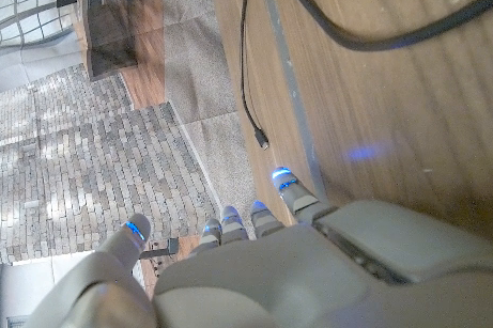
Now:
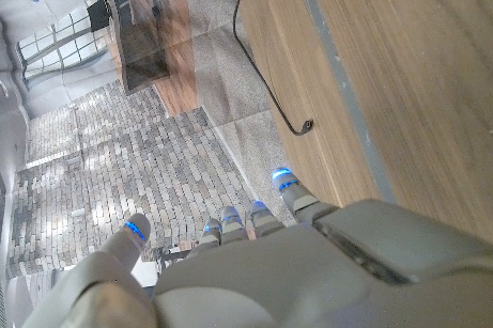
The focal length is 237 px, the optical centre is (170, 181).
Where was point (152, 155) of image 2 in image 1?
[114, 149]
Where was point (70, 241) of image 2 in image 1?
[20, 235]
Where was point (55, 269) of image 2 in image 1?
[2, 264]
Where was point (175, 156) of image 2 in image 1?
[139, 152]
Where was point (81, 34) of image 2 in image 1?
[46, 9]
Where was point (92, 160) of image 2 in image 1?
[50, 149]
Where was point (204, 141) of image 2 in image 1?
[169, 138]
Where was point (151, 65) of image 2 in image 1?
[119, 52]
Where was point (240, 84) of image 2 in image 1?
[209, 82]
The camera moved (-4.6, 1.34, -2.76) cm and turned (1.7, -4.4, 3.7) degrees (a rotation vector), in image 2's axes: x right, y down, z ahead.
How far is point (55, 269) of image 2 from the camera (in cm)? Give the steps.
Same point in image 1: (2, 264)
Lens distortion: small, but non-square pixels can throw off triangulation
Depth ≈ 65.3 cm
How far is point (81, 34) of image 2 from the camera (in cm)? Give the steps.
Same point in image 1: (46, 9)
Lens distortion: small, but non-square pixels can throw off triangulation
Depth ≈ 67.5 cm
